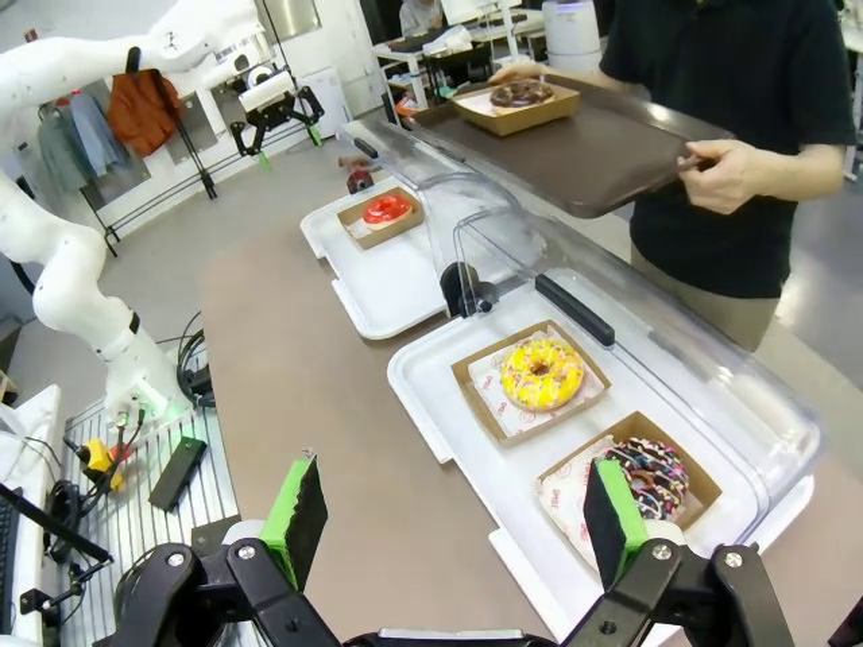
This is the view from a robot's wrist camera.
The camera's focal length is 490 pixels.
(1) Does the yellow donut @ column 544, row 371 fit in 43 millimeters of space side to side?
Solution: nope
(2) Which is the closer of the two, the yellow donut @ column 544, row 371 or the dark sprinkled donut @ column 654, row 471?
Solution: the dark sprinkled donut
